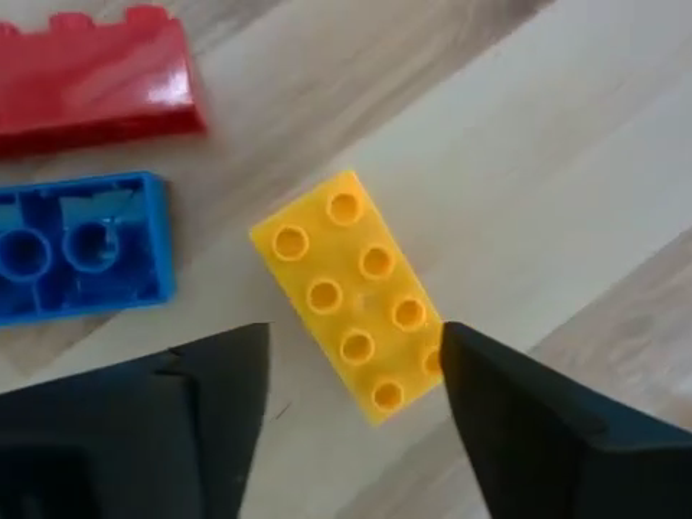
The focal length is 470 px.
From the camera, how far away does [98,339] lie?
13.7 cm

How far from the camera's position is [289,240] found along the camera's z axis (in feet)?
0.419

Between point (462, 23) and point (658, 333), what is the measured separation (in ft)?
0.449

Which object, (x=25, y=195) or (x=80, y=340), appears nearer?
(x=25, y=195)

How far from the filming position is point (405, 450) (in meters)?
0.166

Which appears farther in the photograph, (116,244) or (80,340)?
(80,340)

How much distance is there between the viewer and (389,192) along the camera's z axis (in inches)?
6.07

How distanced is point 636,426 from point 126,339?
13.0 cm

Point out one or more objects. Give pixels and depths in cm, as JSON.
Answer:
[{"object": "yellow block", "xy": [353, 294], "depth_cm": 13.1}]

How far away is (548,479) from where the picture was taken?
67mm

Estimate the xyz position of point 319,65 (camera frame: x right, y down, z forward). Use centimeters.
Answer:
(-0.8, -6.0, 14.4)

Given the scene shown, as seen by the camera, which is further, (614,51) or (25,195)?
(614,51)

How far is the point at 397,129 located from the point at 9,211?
0.113 m

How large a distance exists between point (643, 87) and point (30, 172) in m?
0.204

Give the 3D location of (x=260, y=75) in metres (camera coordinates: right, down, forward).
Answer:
(-0.026, -0.056, 0.140)

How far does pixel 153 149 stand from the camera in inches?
5.32

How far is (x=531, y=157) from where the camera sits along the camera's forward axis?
0.540ft

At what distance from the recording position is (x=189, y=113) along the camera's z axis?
0.371ft
